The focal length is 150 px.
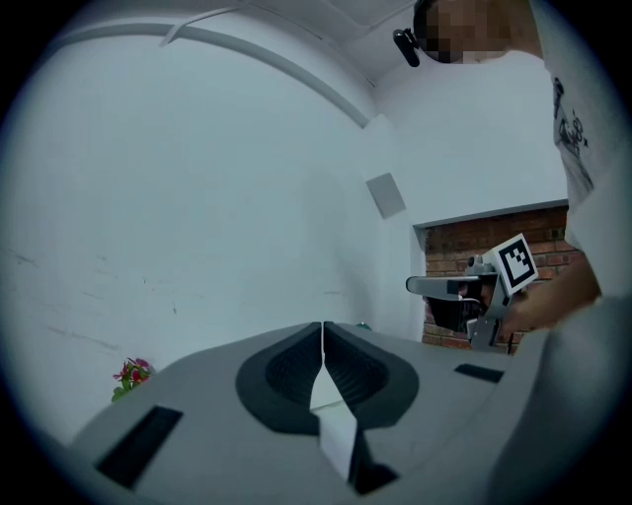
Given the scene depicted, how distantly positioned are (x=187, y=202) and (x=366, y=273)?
709 millimetres

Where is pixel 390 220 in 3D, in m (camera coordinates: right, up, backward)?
(0.402, 0.173, -0.783)

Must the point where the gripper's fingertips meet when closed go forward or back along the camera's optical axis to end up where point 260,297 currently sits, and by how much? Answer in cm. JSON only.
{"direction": "forward", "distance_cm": 27.2}

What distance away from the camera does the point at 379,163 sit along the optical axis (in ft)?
2.28

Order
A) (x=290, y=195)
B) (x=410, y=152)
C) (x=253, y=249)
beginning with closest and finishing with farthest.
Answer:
(x=253, y=249), (x=290, y=195), (x=410, y=152)

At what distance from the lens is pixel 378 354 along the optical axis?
0.206 ft

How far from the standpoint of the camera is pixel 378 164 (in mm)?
701

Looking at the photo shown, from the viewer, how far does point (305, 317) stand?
46.0cm

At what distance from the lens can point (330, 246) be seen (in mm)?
554

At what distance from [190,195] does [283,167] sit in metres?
0.30

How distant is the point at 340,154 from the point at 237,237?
2.032 feet

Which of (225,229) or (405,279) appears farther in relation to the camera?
(405,279)

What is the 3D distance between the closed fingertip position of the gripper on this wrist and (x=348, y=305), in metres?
0.51

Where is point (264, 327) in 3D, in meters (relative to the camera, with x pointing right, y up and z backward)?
(-0.153, -0.216, -0.376)

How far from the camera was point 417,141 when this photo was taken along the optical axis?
0.71m

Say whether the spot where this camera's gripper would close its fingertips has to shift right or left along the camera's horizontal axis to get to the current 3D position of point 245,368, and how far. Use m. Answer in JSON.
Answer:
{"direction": "left", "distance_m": 0.040}

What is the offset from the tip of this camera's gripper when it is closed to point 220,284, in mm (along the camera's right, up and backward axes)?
(-251, -30, -215)

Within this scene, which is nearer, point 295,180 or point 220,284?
point 220,284

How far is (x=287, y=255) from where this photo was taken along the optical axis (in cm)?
44.7

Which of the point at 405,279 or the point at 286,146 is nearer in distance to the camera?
the point at 286,146

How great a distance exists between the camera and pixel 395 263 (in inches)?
28.54

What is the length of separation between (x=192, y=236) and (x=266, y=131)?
0.43 m

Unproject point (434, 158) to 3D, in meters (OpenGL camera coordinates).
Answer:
(0.651, 0.527, -0.638)

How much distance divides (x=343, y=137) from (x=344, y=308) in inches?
33.86

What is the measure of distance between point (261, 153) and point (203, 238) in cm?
31.8

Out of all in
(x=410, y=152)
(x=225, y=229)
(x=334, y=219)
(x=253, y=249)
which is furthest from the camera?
(x=410, y=152)

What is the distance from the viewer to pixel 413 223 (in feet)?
2.36
